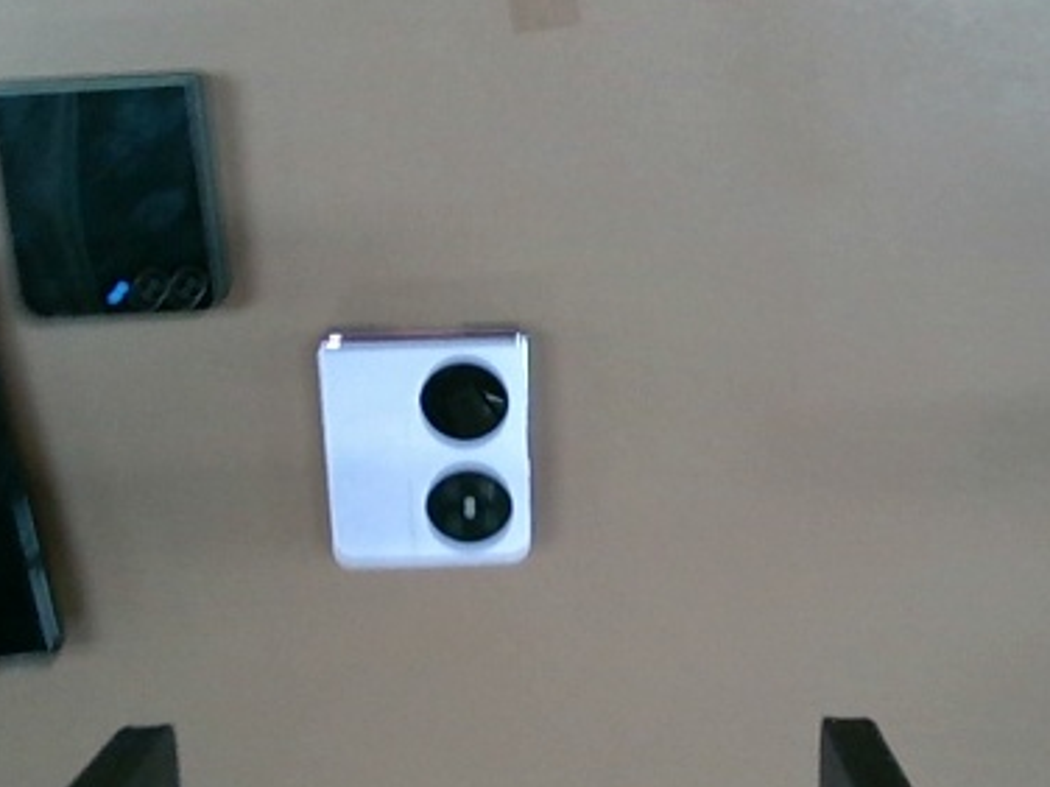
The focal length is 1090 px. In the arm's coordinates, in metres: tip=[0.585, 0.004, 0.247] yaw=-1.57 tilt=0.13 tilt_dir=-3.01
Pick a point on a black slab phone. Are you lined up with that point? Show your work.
Black slab phone: at (107, 168)
Spot straight below the gripper: (533, 357)
Error right in the image ≈ -0.145 m
Error up in the image ≈ 0.073 m
Image right, in the arm's axes = (cos(yaw), sin(yaw)) = (cos(-1.57), sin(-1.57)) = (0.001, -1.000)
Image up, in the arm's axes = (-sin(yaw), cos(yaw)) = (1.000, 0.001)
Move = error right × image right + error up × image up = -0.145 × (0.001, -1.000) + 0.073 × (1.000, 0.001) = (0.073, 0.145) m
Goal = tip + move = (0.585, 0.004) + (0.073, 0.145) = (0.658, 0.149) m
Distance to move = √(0.073² + 0.145²) = 0.162 m
Lined up (within 0.02 m)? 0.162 ≥ 0.02, so no
